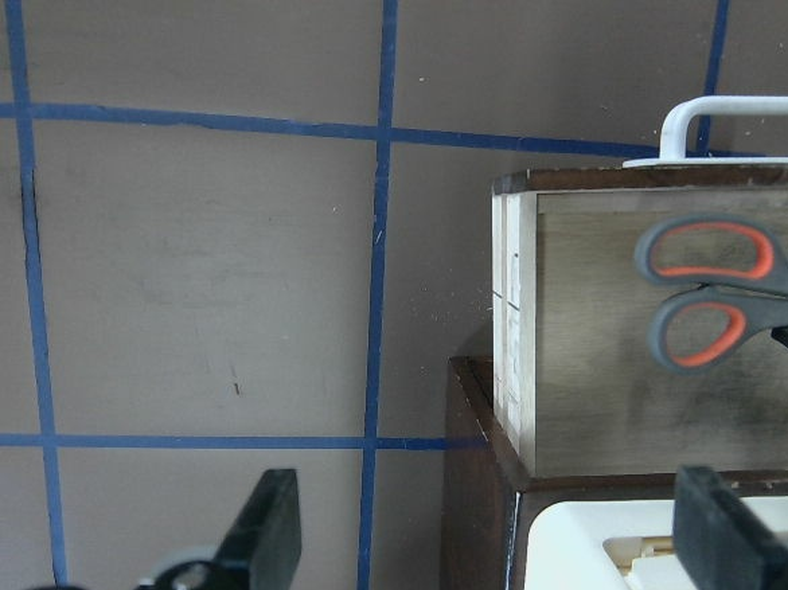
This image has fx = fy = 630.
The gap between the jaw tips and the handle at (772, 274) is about 0.24 m.
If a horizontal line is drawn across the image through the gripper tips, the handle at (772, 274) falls above it.
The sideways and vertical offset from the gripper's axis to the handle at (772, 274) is 0.16 m to the right and 0.03 m up.
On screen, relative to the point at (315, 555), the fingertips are higher.
